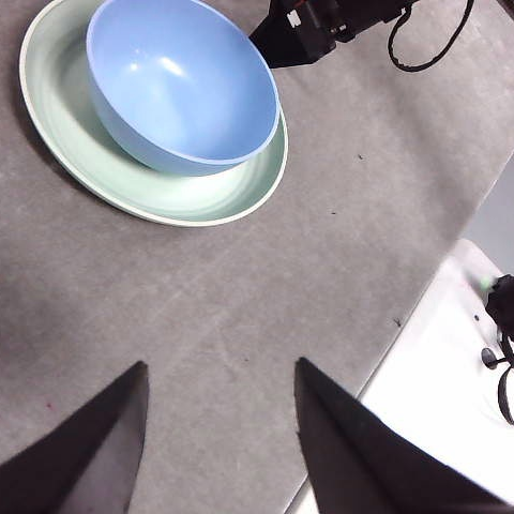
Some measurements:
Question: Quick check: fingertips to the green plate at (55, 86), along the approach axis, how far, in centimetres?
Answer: Around 24.4 centimetres.

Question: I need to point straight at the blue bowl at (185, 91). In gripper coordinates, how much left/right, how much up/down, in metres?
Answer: Left 0.031 metres; up 0.059 metres.

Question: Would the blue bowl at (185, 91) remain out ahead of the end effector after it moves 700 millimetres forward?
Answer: No.

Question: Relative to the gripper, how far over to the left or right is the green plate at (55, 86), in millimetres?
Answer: Left 114 millimetres.

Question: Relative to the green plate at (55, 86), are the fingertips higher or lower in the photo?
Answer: Lower.

